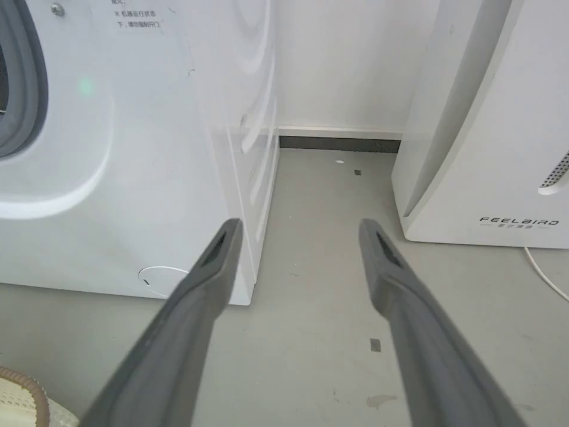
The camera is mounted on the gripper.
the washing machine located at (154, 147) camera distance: 27.2 centimeters
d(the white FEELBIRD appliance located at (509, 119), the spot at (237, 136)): 35.4 centimeters
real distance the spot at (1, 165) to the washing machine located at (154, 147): 22.7 centimeters
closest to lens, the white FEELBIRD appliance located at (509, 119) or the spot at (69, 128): the spot at (69, 128)
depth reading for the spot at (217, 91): 27.3 centimeters
